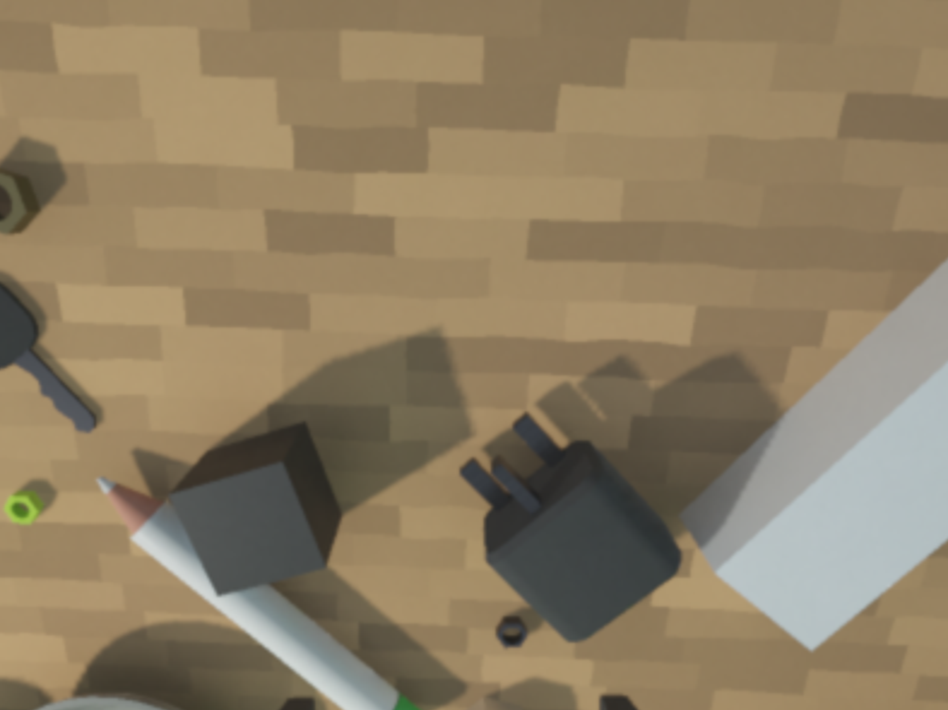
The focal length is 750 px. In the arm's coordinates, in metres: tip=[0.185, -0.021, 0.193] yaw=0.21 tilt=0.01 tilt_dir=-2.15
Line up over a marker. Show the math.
Marker: at (273, 624)
Spot straight below the gripper: (455, 400)
Offset right in the image ≈ -0.060 m
Offset up in the image ≈ -0.071 m
Image right, in the arm's axes = (cos(yaw), sin(yaw)) = (cos(0.21), sin(0.21)) = (0.978, 0.208)
Image up, in the arm's axes = (-sin(yaw), cos(yaw)) = (-0.208, 0.978)
Move = offset right * image right + offset up * image up = -0.060 * (0.978, 0.208) + (-0.071) * (-0.208, 0.978) = (-0.044, -0.082) m
Goal = tip + move = (0.185, -0.021) + (-0.044, -0.082) = (0.141, -0.103) m
Length of the move = sqrt((-0.044)^2 + (-0.082)^2) = 0.093 m
Lined up before moving (within 0.02 m)? 0.093 >= 0.02, so no
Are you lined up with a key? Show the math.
Key: at (8, 342)
Spot straight below the gripper: (455, 400)
Offset right in the image ≈ -0.135 m
Offset up in the image ≈ 0.022 m
Image right, in the arm's axes = (cos(yaw), sin(yaw)) = (cos(0.21), sin(0.21)) = (0.978, 0.208)
Image up, in the arm's axes = (-sin(yaw), cos(yaw)) = (-0.208, 0.978)
Move = offset right * image right + offset up * image up = -0.135 * (0.978, 0.208) + 0.022 * (-0.208, 0.978) = (-0.137, -0.007) m
Goal = tip + move = (0.185, -0.021) + (-0.137, -0.007) = (0.048, -0.028) m
Length of the move = sqrt((-0.137)^2 + (-0.007)^2) = 0.137 m
Lined up (within 0.02 m)? 0.137 >= 0.02, so no
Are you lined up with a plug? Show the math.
Plug: at (571, 535)
Spot straight below the gripper: (455, 400)
Offset right in the image ≈ 0.033 m
Offset up in the image ≈ -0.029 m
Image right, in the arm's axes = (cos(yaw), sin(yaw)) = (cos(0.21), sin(0.21)) = (0.978, 0.208)
Image up, in the arm's axes = (-sin(yaw), cos(yaw)) = (-0.208, 0.978)
Move = offset right * image right + offset up * image up = 0.033 * (0.978, 0.208) + (-0.029) * (-0.208, 0.978) = (0.038, -0.021) m
Goal = tip + move = (0.185, -0.021) + (0.038, -0.021) = (0.223, -0.042) m
Length of the move = sqrt(0.038^2 + (-0.021)^2) = 0.043 m
Lined up (within 0.02 m)? 0.043 >= 0.02, so no
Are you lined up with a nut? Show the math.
Nut: at (511, 639)
Spot straight below the gripper: (455, 400)
Offset right in the image ≈ 0.019 m
Offset up in the image ≈ -0.087 m
Image right, in the arm's axes = (cos(yaw), sin(yaw)) = (cos(0.21), sin(0.21)) = (0.978, 0.208)
Image up, in the arm's axes = (-sin(yaw), cos(yaw)) = (-0.208, 0.978)
Move = offset right * image right + offset up * image up = 0.019 * (0.978, 0.208) + (-0.087) * (-0.208, 0.978) = (0.037, -0.081) m
Goal = tip + move = (0.185, -0.021) + (0.037, -0.081) = (0.222, -0.102) m
Length of the move = sqrt(0.037^2 + (-0.081)^2) = 0.089 m
Lined up (within 0.02 m)? 0.089 >= 0.02, so no
